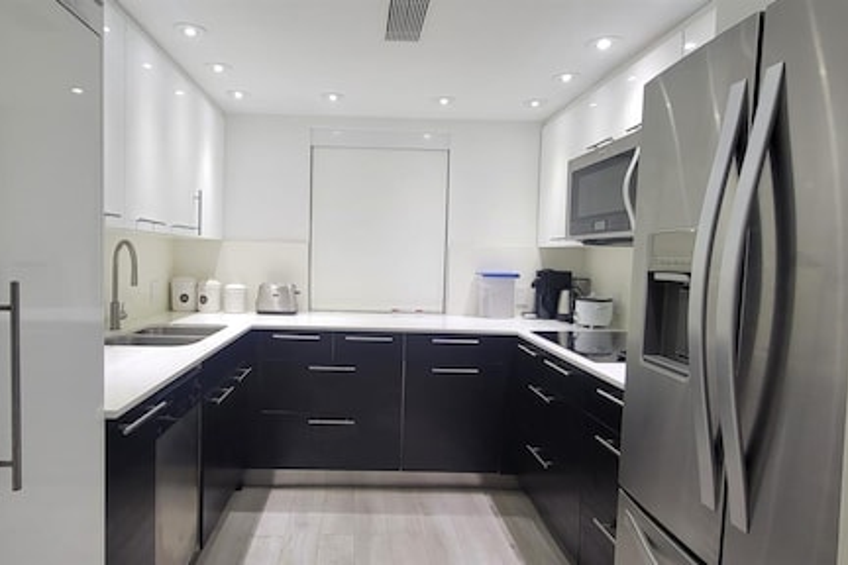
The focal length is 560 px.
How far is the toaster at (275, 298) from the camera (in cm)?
352.9
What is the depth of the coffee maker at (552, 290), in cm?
354.3
